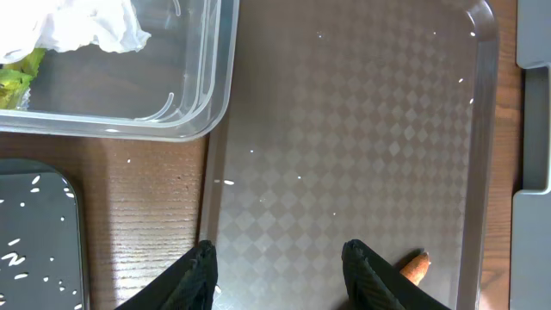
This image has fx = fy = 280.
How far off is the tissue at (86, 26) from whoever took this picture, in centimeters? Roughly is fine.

It's 14 centimeters away.

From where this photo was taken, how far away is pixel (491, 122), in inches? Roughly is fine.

I'd estimate 12 inches.

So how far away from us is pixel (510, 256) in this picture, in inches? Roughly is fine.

Somewhere near 13 inches.

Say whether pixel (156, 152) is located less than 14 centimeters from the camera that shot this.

No

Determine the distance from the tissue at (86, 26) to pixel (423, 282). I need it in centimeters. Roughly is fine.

The distance is about 35 centimeters.

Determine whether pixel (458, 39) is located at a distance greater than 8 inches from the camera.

Yes

